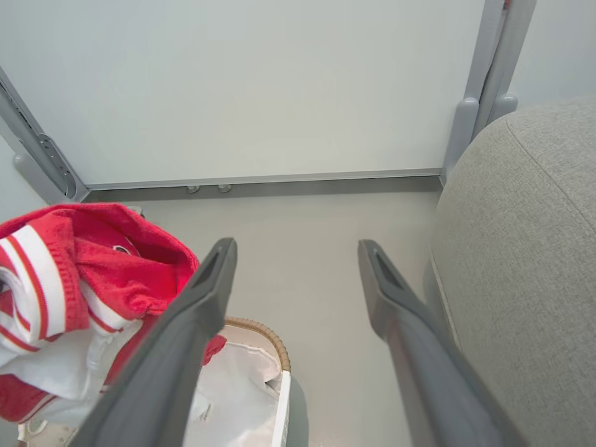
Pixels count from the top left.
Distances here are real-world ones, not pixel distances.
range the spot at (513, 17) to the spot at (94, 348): 71.6 cm.
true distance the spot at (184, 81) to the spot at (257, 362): 54.3 cm.
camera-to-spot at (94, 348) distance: 19.4 cm.
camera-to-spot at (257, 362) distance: 41.4 cm.
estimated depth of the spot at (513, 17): 50.0 cm.
